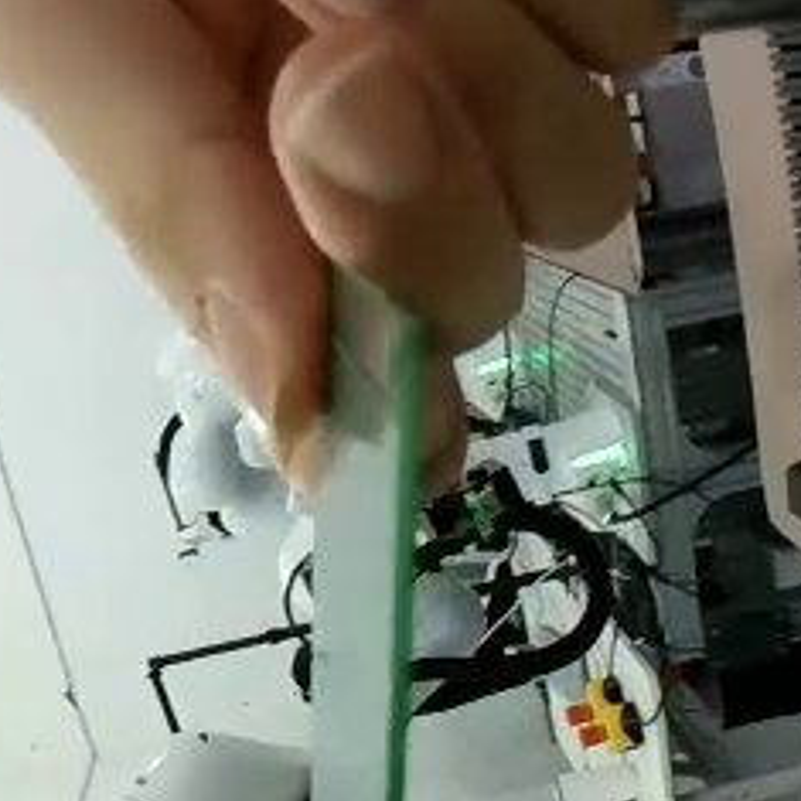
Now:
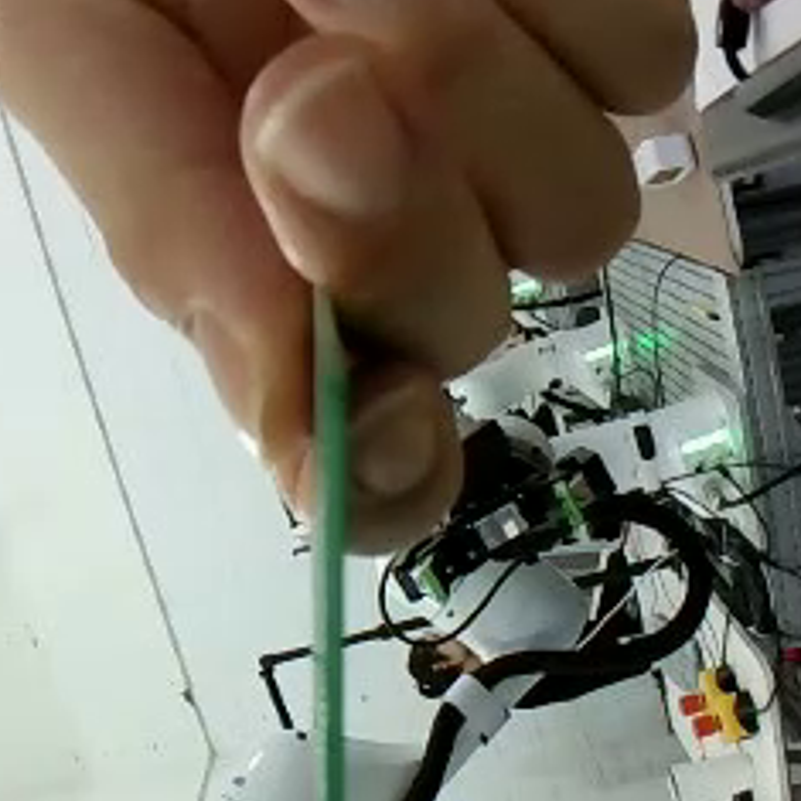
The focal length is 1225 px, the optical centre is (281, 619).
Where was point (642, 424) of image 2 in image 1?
[536, 438]
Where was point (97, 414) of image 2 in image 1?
out of view
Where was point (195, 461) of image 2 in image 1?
[83, 464]
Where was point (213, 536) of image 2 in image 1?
[97, 540]
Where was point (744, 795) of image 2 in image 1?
out of view
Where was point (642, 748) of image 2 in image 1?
[523, 757]
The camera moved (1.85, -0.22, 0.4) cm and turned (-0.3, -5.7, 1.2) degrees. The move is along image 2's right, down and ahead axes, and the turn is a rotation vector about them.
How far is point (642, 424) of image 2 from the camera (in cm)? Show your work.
In image 1: (536, 438)
Lens distortion: too large to triangulate
Estimated depth ≈ 177.3 cm
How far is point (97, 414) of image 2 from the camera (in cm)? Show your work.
In image 1: out of view, so can't triangulate
Estimated depth ≈ 517.3 cm
